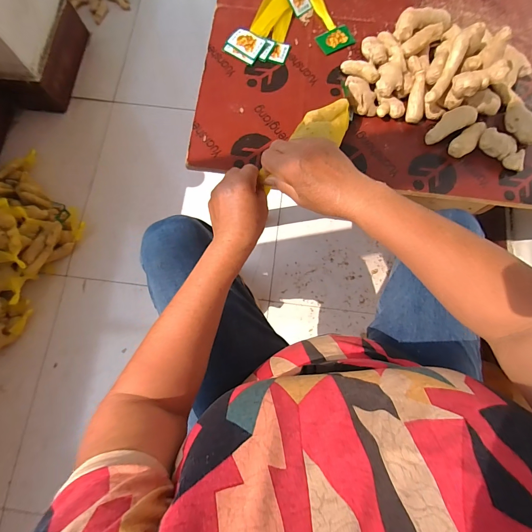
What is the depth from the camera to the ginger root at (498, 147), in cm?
45.8
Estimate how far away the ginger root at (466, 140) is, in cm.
46.9
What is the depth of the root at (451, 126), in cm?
47.2
